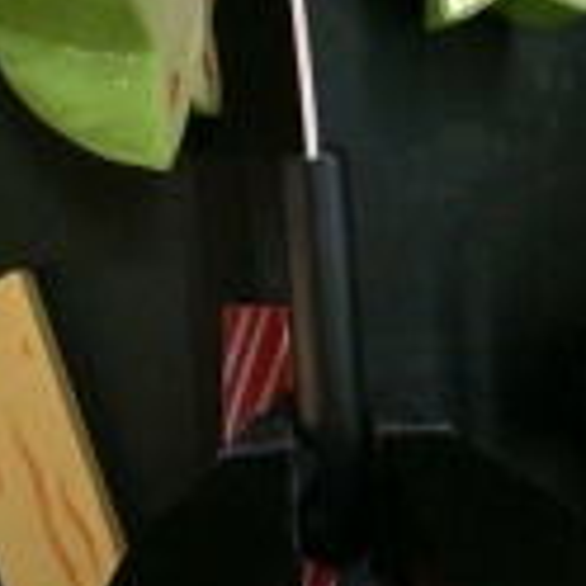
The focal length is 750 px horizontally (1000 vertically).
| d(the surface at column 59, row 233, the surface at column 7, row 427) | 0.039 meters |
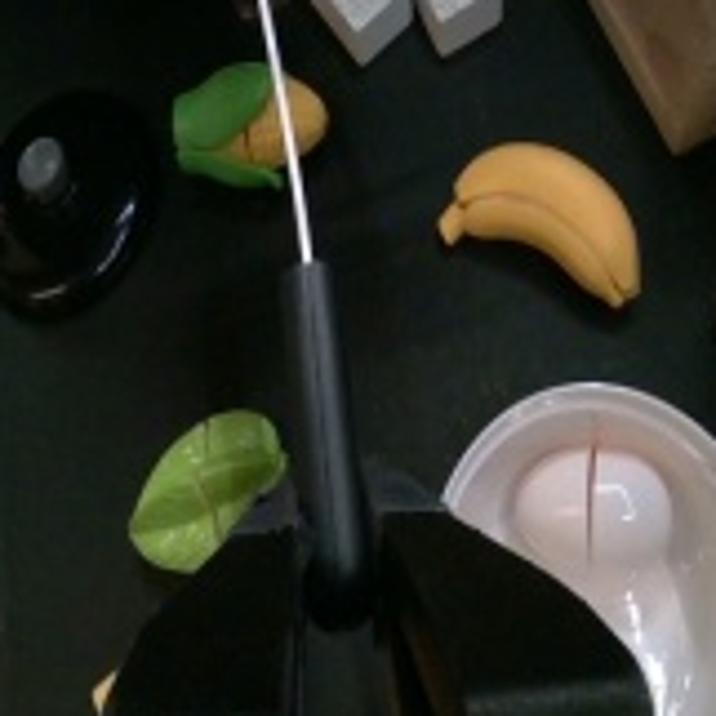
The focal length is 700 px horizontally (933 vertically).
| d(the surface at column 558, row 375, the surface at column 313, row 446) | 0.235 meters |
